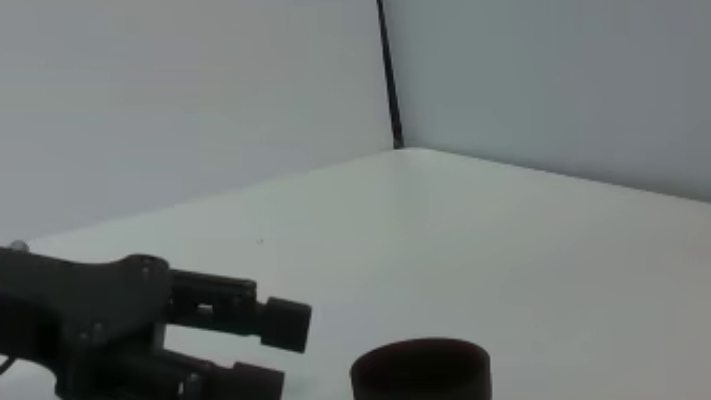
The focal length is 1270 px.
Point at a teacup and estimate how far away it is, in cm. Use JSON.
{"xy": [423, 388], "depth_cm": 47.8}
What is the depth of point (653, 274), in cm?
62.0
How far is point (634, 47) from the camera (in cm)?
74.9
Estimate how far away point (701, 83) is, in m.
0.710
